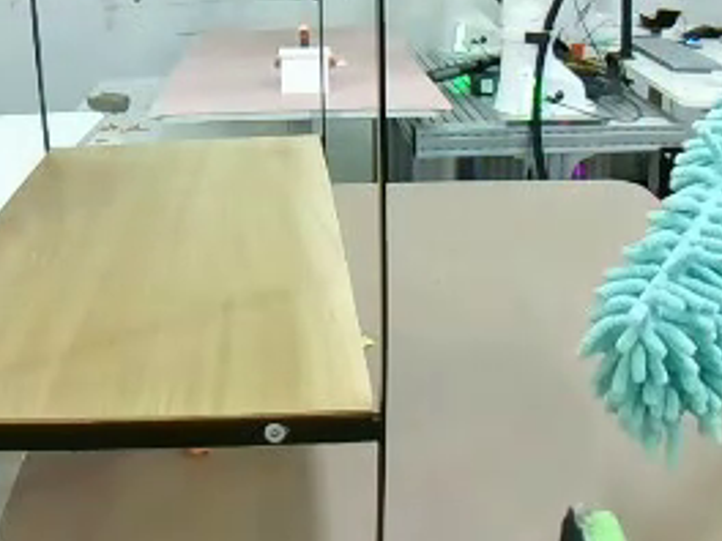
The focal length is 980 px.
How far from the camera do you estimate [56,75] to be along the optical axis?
3.554 meters

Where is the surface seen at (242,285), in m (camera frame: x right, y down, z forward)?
(-0.054, 0.007, 0.446)

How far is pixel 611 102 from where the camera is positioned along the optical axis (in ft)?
7.217

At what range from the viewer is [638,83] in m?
2.308

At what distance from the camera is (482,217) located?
3.396 ft

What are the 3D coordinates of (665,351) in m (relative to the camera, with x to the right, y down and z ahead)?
(0.137, 0.035, 0.428)

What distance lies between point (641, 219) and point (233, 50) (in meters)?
1.716

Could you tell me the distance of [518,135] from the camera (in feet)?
7.029

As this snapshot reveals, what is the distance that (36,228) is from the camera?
523 mm

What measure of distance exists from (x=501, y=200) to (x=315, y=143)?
0.450 metres

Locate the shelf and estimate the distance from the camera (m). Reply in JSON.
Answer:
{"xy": [129, 282], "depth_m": 0.447}

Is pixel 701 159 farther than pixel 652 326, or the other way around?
pixel 701 159

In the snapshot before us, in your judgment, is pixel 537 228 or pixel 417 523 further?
pixel 537 228

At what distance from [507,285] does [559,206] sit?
9.42 inches

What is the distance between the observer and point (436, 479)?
22.88 inches

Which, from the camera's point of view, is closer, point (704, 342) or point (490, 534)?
point (704, 342)

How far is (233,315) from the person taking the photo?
1.353 ft

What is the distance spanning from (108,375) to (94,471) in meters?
0.253
